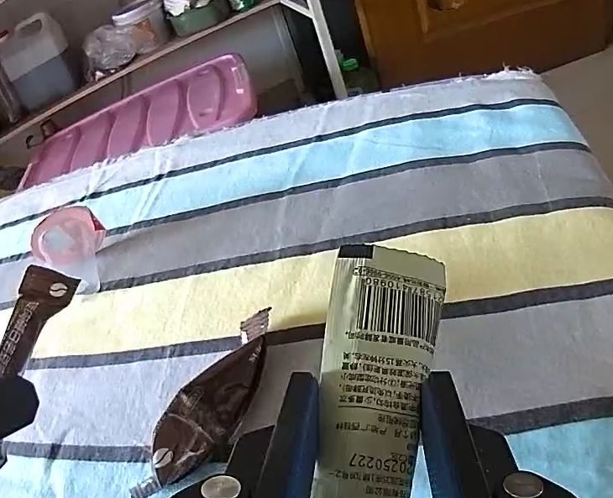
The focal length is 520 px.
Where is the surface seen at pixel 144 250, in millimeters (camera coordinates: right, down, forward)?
(-96, 1, 295)

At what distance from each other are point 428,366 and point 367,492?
34 mm

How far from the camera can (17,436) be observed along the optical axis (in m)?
0.218

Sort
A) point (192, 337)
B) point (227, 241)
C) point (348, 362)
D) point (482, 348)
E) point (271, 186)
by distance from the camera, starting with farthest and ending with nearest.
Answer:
point (271, 186)
point (227, 241)
point (192, 337)
point (482, 348)
point (348, 362)

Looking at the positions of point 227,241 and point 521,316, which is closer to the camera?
point 521,316

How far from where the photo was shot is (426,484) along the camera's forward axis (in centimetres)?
14.7

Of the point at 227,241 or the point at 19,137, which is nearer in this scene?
the point at 227,241

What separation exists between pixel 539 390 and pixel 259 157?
0.757 feet

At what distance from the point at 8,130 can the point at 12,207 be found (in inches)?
35.00

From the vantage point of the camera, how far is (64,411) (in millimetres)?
220

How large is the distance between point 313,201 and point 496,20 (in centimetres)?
115.4

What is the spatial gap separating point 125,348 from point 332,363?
0.500 feet

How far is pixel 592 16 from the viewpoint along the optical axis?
4.070ft

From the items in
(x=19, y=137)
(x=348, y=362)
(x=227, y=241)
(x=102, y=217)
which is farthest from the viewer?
(x=19, y=137)

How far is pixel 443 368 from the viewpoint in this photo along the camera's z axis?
0.177m

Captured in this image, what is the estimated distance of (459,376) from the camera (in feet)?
0.566

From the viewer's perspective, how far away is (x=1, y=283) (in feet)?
1.086

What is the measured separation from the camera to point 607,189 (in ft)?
0.720

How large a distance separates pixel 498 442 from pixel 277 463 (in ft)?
0.134

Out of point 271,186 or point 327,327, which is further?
point 271,186

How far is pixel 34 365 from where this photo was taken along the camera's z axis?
25.1cm

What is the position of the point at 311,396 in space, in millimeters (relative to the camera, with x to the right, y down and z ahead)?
(1, 32, 110)

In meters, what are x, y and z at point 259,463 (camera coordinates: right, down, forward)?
(-0.009, 0.038, 0.086)
